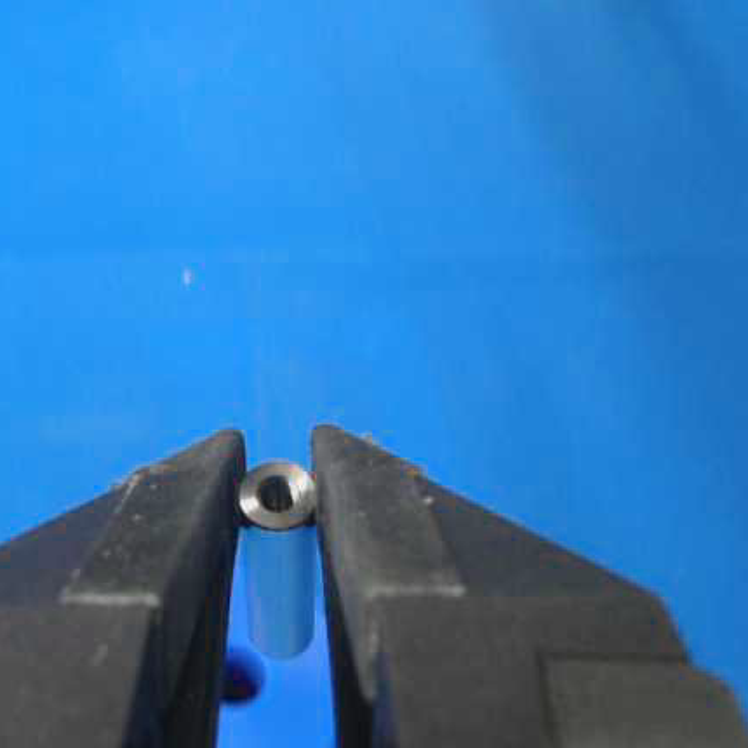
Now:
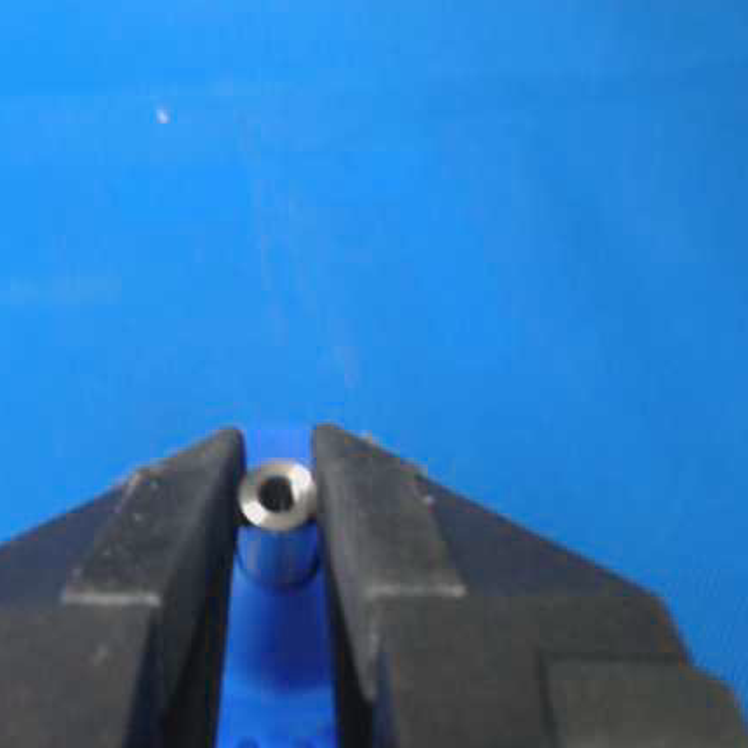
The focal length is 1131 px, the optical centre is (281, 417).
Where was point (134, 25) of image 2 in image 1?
[173, 198]
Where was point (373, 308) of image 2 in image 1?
hidden
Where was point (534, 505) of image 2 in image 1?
hidden
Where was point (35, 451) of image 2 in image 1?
hidden
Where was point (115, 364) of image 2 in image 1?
hidden
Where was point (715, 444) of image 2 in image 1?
hidden
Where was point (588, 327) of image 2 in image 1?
[527, 491]
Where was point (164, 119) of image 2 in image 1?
[186, 281]
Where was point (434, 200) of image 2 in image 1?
[409, 371]
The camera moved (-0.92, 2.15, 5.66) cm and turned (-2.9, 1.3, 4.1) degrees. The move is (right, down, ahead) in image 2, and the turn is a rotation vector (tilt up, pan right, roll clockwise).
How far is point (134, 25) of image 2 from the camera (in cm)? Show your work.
Match in image 1: (173, 198)
Lens distortion: small
With the camera's turn undone = (173, 198) rotated by (2.9, -1.3, -4.1) degrees = (128, 147)
Shift in y = 147 - 25 = 122 px
Pixels from centre = 147 - 417 = -270 px
Depth = (focal length × move down - pixels from centre × move ahead) / shift = (1131 × 2.15 - (-270) × 5.66) / 122 = (2431.65 - (-1528.2)) / 122 = 3959.85 / 122 = 32.5 cm
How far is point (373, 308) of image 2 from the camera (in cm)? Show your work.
Match in image 1: hidden, so can't triangulate
Depth ≈ 26.7 cm
